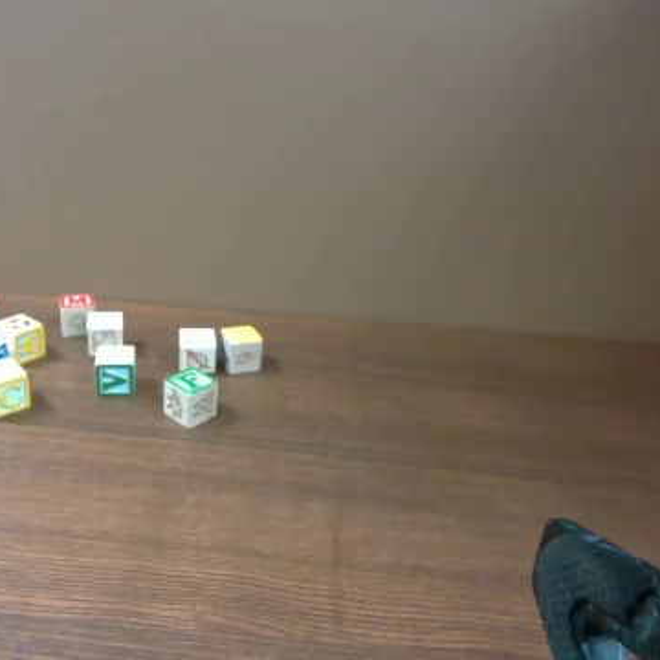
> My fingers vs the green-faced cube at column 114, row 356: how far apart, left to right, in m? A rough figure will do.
0.11 meters left
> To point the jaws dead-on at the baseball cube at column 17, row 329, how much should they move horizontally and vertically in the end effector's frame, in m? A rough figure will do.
0.20 meters left and 0.13 meters down
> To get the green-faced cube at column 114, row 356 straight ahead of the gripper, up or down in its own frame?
down
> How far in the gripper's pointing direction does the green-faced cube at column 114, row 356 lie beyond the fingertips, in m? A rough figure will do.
0.35 meters
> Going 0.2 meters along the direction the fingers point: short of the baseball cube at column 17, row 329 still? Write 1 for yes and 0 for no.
1
